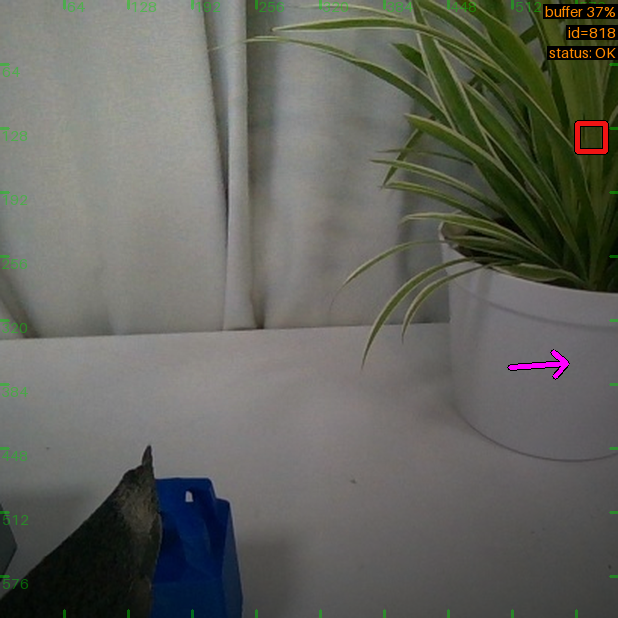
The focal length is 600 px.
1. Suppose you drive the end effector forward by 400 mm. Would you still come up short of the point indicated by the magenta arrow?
no
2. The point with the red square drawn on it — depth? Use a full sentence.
The point with the red square drawn on it is at a depth of 317 mm.
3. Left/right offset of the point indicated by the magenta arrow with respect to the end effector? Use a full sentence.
The lateral shift required before the jaws line up with the point indicated by the magenta arrow is 121 mm right.
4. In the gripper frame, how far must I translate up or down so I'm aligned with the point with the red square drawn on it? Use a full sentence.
In the gripper frame, the vertical correction needed to align with the point with the red square drawn on it is 18 mm up.
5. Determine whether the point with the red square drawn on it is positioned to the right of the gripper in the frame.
yes
